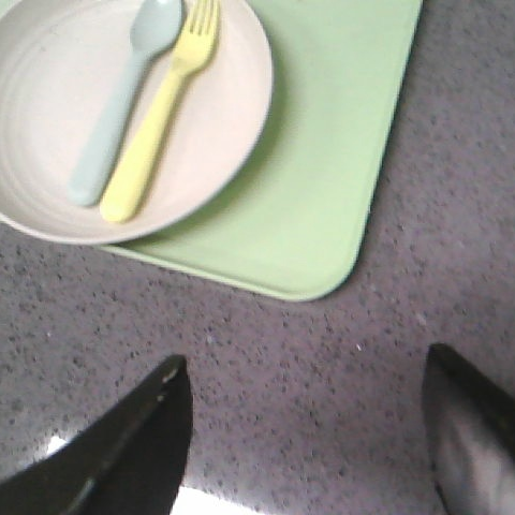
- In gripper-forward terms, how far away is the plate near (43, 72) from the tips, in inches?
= 11
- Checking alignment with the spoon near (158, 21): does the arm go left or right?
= left
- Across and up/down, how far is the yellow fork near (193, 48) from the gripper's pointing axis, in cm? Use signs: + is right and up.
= [-8, 7]
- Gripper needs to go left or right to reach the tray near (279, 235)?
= left
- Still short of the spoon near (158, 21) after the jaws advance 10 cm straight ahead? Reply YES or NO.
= YES
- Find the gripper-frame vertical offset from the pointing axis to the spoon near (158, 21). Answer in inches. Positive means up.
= 3
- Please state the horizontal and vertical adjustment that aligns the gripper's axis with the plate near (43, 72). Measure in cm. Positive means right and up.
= [-18, 5]
